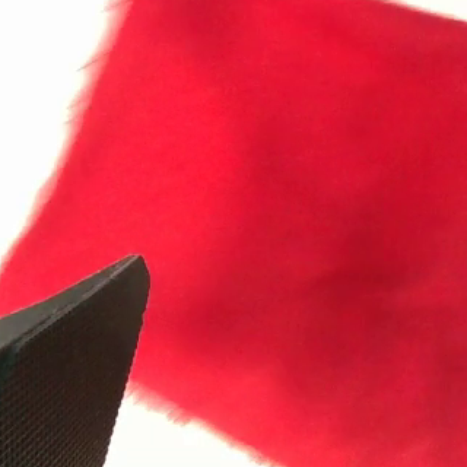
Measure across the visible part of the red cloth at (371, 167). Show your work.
Real size ≈ 19.8 cm
Edges: (232, 438), (448, 19)
Size in pixels = √((448 - 232)² + (438 - 19)²) = 471 px
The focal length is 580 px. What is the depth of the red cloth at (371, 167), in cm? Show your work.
Distance = focal length × real size / size in pixels = 580 × 19.8 / 471 = 24.4 cm
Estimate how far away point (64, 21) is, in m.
0.24
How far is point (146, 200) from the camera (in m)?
0.24
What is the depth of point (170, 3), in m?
0.23
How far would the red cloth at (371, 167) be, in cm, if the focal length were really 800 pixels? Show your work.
Distance = focal length × real size / size in pixels = 800 × 19.8 / 471 = 33.6 cm
